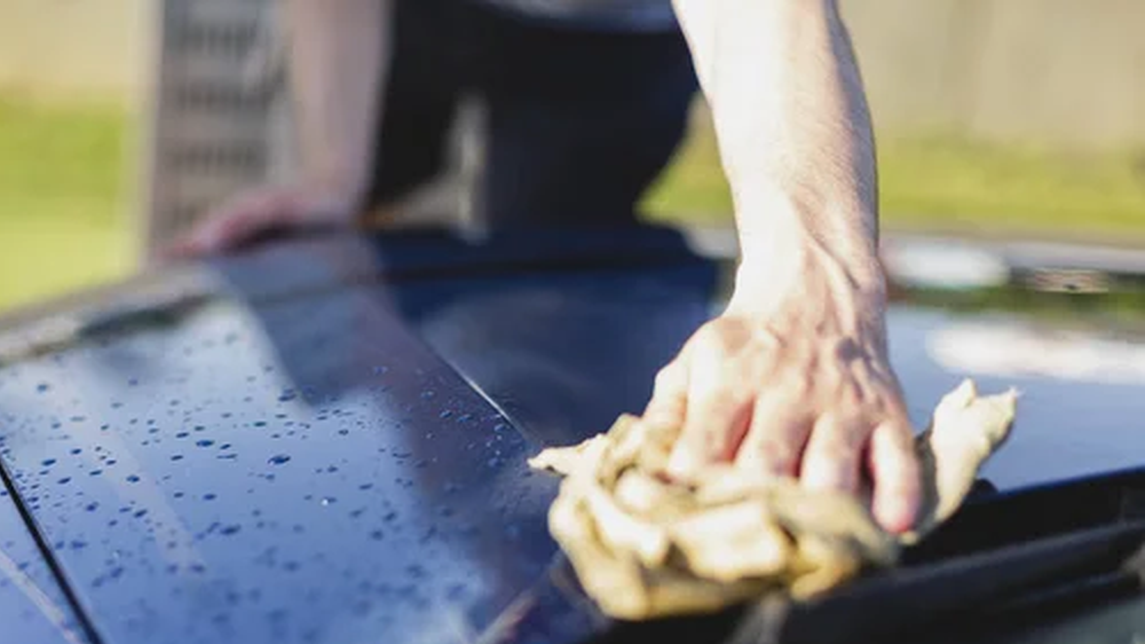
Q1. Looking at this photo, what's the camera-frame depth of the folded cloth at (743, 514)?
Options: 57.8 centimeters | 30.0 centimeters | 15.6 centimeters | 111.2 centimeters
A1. 111.2 centimeters

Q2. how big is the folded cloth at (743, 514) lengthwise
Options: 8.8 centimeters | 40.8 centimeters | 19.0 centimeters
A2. 19.0 centimeters

